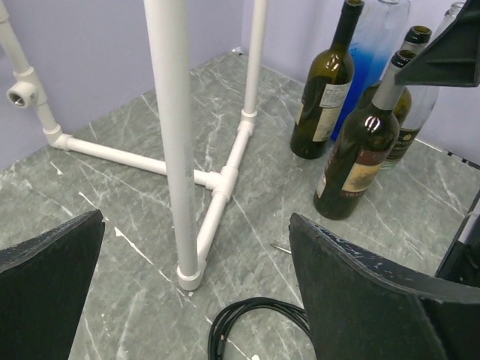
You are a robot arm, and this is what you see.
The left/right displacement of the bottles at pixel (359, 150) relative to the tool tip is 21.3 centimeters right.
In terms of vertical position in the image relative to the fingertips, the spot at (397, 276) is further down.
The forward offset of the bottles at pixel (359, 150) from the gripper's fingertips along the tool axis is 23.7 centimeters.
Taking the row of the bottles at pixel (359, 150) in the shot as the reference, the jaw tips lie below it.
